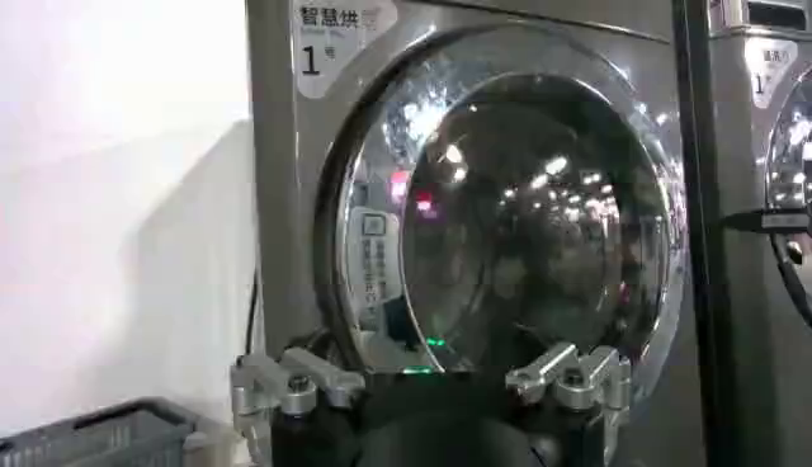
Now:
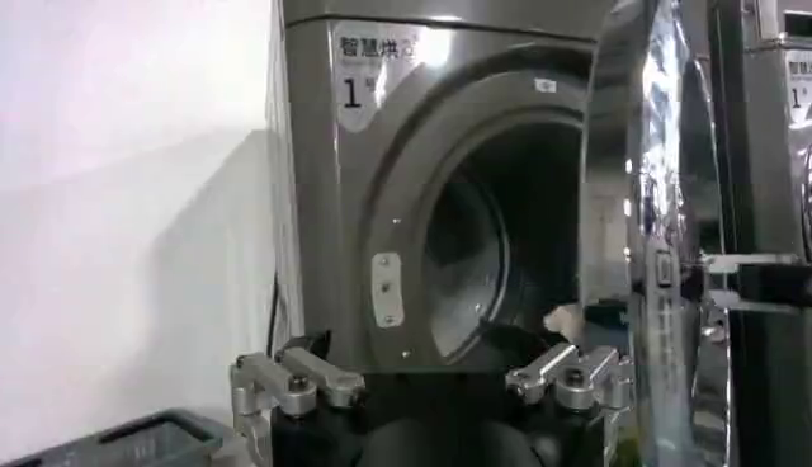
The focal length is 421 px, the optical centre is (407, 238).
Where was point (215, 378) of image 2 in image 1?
[194, 367]
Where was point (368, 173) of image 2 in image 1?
[328, 139]
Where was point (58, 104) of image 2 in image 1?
[40, 91]
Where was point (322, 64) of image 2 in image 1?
[284, 32]
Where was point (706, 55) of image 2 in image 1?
[668, 38]
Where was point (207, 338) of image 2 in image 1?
[187, 326]
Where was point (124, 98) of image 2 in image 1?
[107, 87]
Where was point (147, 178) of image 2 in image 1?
[129, 166]
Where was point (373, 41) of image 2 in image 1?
[333, 11]
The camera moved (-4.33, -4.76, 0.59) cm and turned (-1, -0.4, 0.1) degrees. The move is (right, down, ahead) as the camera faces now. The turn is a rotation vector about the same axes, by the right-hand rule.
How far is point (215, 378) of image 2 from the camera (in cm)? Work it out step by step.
Same point in image 1: (194, 367)
Lens distortion: small
Without the rotation = (194, 367) rotated by (1, 0.4, -0.1) degrees = (199, 359)
Shift in y = 359 - 378 = -19 px
Pixels from centre = 359 - 238 = 121 px
Depth = (focal length * move down - pixels from centre * move ahead) / shift = (421 * (-4.76) - 121 * 0.59) / (-19) = (-2003.96 - 71.39) / (-19) = -2075.35 / (-19) = 109.2 cm
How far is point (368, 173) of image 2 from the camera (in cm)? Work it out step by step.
Same point in image 1: (328, 139)
Lens distortion: small
Without the rotation = (328, 139) rotated by (1, 0.4, -0.1) degrees = (331, 131)
Shift in y = 131 - 173 = -42 px
Pixels from centre = 131 - 238 = -107 px
Depth = (focal length * move down - pixels from centre * move ahead) / shift = (421 * (-4.76) - (-107) * 0.59) / (-42) = (-2003.96 - (-63.13)) / (-42) = -1940.83 / (-42) = 46.2 cm
